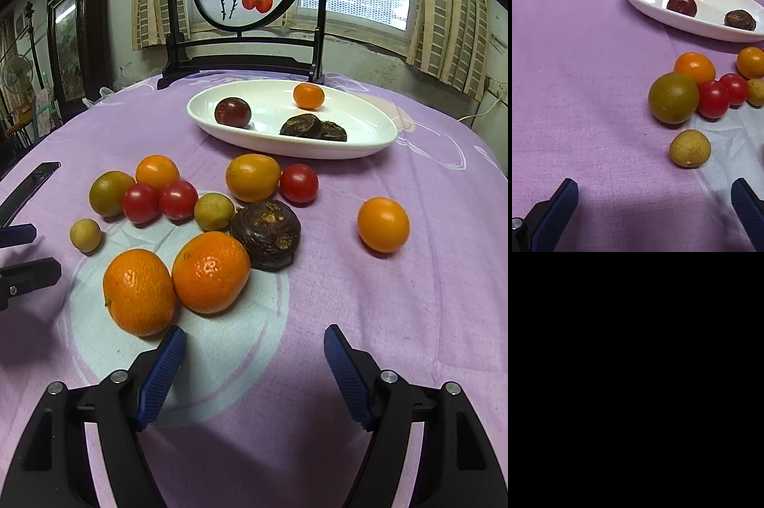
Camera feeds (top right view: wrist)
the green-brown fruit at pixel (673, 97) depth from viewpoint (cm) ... 14
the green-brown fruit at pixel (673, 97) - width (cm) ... 4
